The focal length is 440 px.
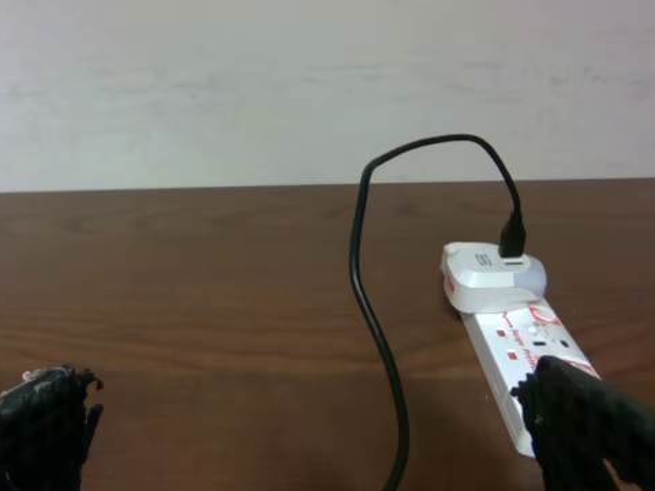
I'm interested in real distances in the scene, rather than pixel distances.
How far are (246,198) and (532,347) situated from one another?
39.6cm

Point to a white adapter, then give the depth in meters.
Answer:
(490, 268), 0.343 meters

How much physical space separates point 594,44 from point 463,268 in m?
0.385

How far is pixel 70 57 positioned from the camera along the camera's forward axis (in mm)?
535

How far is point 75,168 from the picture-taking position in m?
0.611

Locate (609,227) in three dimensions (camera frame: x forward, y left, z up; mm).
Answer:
(523, -319, 21)

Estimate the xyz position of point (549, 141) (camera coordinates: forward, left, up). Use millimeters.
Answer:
(603, -291, 138)

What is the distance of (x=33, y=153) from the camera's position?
23.55 inches

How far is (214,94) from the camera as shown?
564 mm

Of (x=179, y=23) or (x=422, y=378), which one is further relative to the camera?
(x=179, y=23)

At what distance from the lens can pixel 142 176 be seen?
2.030 ft

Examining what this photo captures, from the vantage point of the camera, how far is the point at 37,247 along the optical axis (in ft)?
1.627

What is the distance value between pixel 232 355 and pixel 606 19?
0.557 m

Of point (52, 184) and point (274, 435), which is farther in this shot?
point (52, 184)

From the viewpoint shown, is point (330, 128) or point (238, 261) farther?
point (330, 128)

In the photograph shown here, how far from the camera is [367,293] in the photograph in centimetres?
40.6

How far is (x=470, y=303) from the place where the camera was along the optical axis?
0.346m

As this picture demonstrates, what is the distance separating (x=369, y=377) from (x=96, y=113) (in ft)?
1.650
